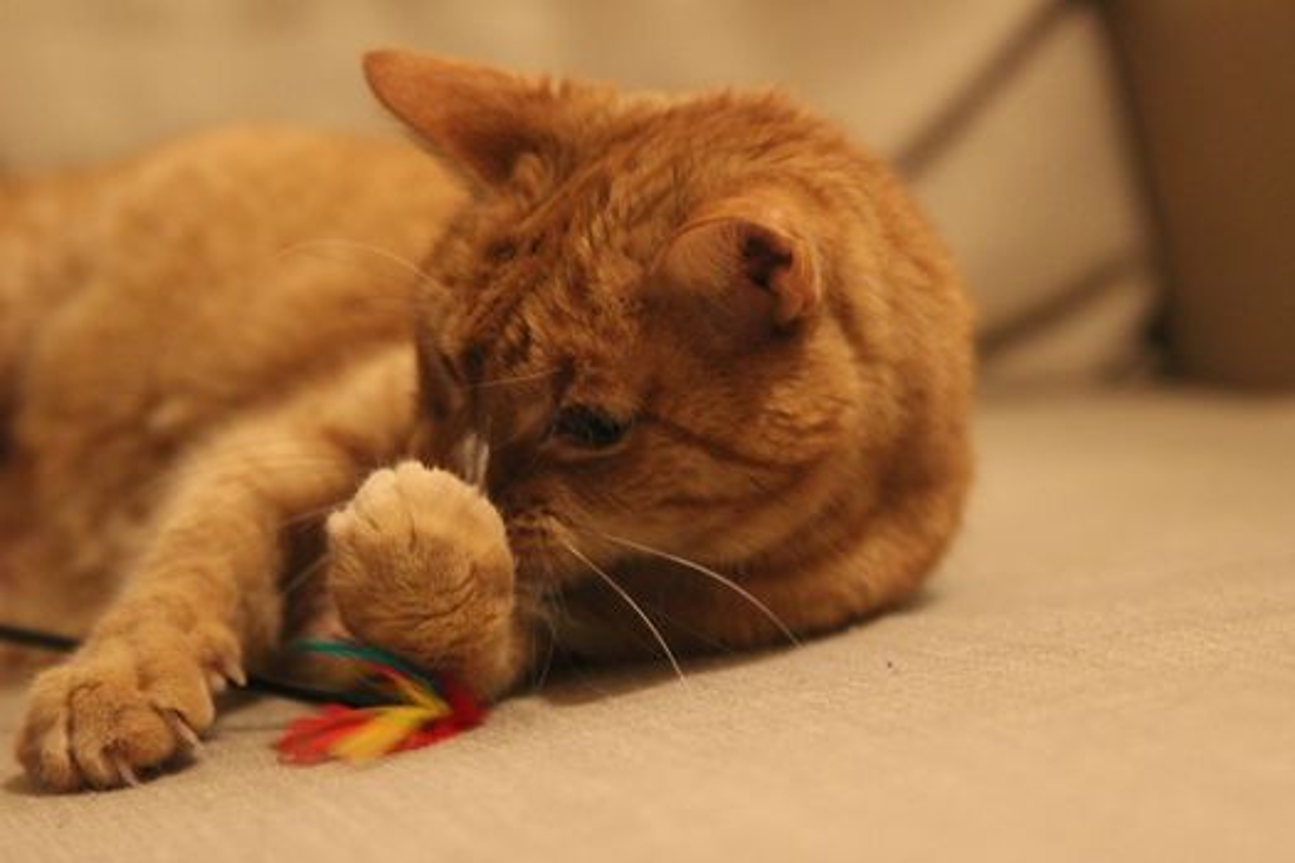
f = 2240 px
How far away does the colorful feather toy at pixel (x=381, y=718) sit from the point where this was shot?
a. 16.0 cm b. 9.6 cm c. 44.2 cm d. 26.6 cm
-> c
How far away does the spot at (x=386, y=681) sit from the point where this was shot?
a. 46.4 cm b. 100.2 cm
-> a
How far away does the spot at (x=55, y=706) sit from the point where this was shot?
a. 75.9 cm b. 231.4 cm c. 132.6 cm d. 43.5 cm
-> d
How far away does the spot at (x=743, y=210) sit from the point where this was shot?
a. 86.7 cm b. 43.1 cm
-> b
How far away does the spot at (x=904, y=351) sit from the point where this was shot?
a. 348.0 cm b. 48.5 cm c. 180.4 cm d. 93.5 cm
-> b
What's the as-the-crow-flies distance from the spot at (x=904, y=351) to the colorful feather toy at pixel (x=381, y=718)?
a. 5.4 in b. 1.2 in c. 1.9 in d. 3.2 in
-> a
